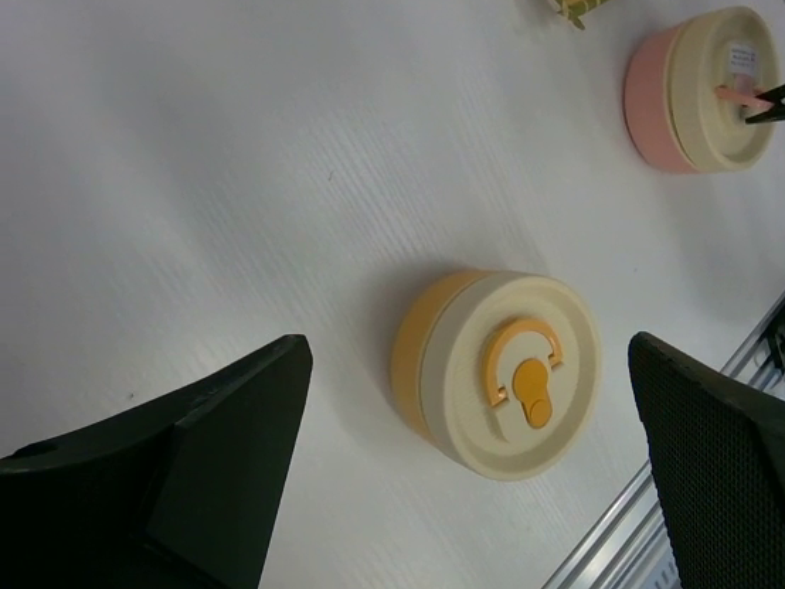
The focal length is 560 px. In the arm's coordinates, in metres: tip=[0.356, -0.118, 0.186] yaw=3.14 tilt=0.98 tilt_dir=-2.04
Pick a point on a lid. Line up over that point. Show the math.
Lid: at (512, 361)
Spot straight below the gripper: (291, 304)
Gap right in the picture: about 0.100 m
Gap up in the picture: about -0.032 m
Picture right, in the arm's axes = (cos(yaw), sin(yaw)) = (cos(3.14), sin(3.14)) = (-1.000, 0.002)
Picture up, in the arm's axes = (-sin(yaw), cos(yaw)) = (-0.002, -1.000)
Move = gap right * picture right + gap up * picture up = 0.100 * (-1.000, 0.002) + (-0.032) * (-0.002, -1.000) = (-0.100, 0.032) m
New position = tip + move = (0.356, -0.118) + (-0.100, 0.032) = (0.256, -0.086) m
Length of the move = sqrt((-0.100)^2 + 0.032^2) = 0.105 m
Lined up before the move (within 0.02 m)? 0.105 >= 0.02, so no
